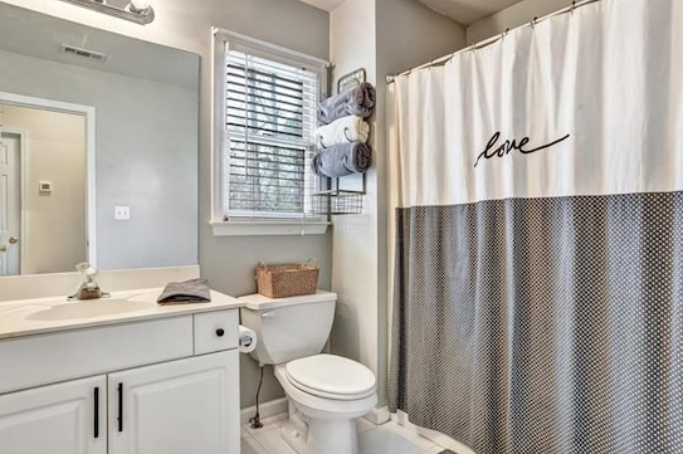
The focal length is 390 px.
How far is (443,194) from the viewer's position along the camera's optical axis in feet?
6.34

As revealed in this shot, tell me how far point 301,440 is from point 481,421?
2.91 ft

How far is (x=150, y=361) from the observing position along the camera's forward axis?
1.36 m

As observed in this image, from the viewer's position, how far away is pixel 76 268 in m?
1.60

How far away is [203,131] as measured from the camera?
77.8 inches

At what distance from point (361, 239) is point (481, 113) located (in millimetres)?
910

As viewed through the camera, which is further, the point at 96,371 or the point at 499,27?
the point at 499,27

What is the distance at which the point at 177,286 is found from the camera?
1.64 metres

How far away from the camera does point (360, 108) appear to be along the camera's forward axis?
6.76ft

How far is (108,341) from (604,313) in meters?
1.74

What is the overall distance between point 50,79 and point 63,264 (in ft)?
2.56

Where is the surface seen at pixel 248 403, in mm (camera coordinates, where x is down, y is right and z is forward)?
(983, -523, 2116)

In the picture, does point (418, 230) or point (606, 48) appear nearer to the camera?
point (606, 48)

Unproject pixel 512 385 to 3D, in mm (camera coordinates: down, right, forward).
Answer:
(655, 703, 1616)

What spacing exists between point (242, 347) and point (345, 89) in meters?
1.56

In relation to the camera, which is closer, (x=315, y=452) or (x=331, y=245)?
(x=315, y=452)

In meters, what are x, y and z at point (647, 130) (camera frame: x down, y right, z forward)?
(-0.31, 0.98, 1.29)

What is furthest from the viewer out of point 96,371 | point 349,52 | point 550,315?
point 349,52

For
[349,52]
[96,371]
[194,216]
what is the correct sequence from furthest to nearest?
1. [349,52]
2. [194,216]
3. [96,371]

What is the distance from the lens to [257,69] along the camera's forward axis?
216 centimetres

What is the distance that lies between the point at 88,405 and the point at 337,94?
1891 millimetres

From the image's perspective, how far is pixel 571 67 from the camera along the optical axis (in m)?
1.46

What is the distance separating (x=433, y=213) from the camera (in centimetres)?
197
